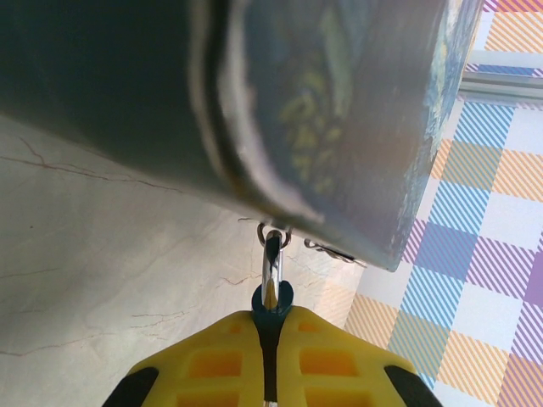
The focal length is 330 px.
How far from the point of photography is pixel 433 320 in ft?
1.933

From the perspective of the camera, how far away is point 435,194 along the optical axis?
2.126 feet

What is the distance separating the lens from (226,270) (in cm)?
16.8

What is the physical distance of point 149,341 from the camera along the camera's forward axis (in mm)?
130

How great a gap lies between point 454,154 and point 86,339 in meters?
0.714

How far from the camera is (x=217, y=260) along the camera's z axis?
0.518 ft

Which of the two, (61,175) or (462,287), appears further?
(462,287)

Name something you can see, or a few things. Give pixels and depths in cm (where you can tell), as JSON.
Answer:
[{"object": "silver shackle", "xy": [270, 259], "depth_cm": 9.2}, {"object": "tin", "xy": [322, 111]}, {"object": "padlock", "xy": [271, 303], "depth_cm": 8.8}, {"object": "little ring", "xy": [260, 236]}]

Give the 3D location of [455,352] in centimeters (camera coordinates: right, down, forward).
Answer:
(32.3, 25.3, 56.4)

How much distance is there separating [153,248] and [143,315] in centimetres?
2.7

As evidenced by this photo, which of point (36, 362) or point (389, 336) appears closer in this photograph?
point (36, 362)

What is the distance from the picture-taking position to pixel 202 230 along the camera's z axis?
141 millimetres

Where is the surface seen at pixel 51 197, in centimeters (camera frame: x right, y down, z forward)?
(-5.3, -0.2, 8.2)

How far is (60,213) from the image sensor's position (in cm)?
8.5

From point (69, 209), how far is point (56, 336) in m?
0.038

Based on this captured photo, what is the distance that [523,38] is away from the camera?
54.5 cm

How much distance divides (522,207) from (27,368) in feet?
2.375

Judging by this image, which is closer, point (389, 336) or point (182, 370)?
point (182, 370)
